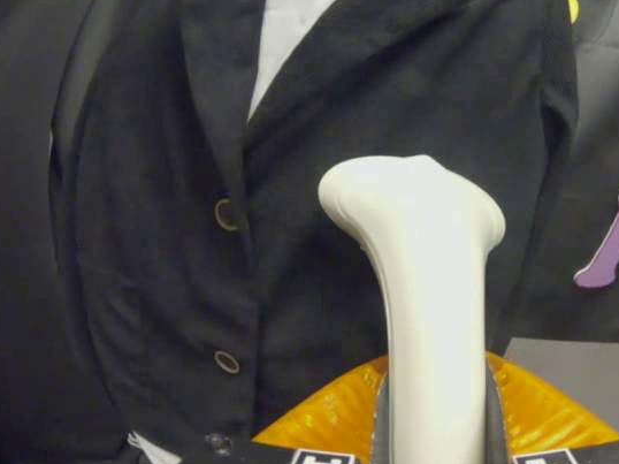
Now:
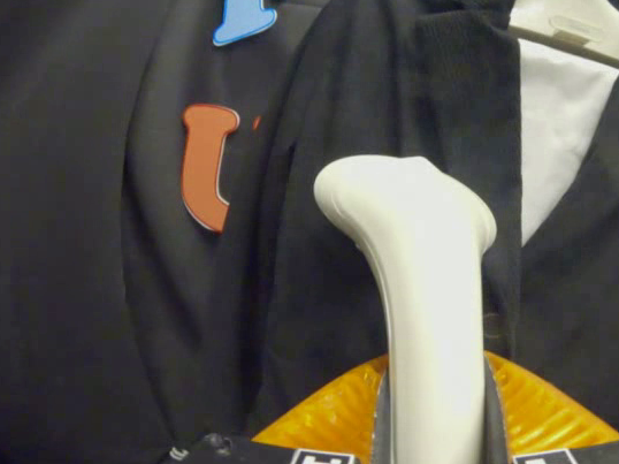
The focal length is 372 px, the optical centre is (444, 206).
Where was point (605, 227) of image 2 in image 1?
[329, 96]
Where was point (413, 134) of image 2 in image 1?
[174, 45]
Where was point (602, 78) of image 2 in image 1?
out of view
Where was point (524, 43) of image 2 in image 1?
out of view
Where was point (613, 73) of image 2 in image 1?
out of view
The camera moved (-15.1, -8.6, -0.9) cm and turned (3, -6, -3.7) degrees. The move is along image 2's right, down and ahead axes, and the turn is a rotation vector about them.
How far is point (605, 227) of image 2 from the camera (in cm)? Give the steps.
In image 1: (329, 96)
Lens distortion: too large to triangulate
Depth by eye ~ 23.2 cm
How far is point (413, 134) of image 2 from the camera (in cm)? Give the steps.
In image 1: (174, 45)
Lens distortion: too large to triangulate
Depth by eye ~ 23.0 cm
